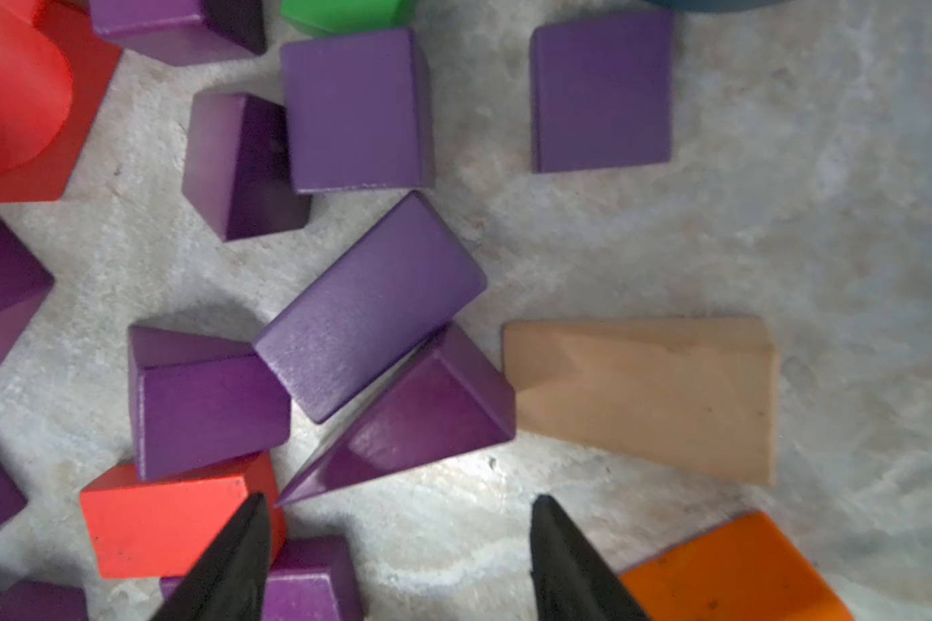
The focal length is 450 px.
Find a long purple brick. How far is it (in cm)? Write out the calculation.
Location: (370, 303)
Endpoints: (278, 378), (455, 236)
Size in pixels = √((455 − 278)² + (378 − 236)²) = 227 px
Real size ≈ 5.9 cm
Distance from the camera = focal length × real size / size in pixels = 450 × 5.9 / 227 = 11.7 cm
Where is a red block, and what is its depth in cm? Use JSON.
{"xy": [162, 521], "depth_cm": 13.8}
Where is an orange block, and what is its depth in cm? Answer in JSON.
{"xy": [735, 590], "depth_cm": 10.8}
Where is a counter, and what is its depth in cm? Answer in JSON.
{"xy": [841, 208], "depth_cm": 10.5}
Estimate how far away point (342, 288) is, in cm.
11.5
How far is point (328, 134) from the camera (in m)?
0.103
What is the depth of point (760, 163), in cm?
10.7
